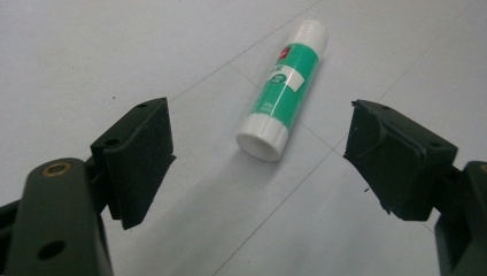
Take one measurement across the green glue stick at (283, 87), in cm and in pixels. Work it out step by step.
Real size ≈ 2.3 cm
Edges: (267, 81), (305, 97)
Size in pixels = √((305 - 267)² + (97 - 81)²) = 41 px
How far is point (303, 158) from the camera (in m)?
0.143
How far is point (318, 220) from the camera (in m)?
0.126
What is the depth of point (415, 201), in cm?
7.4
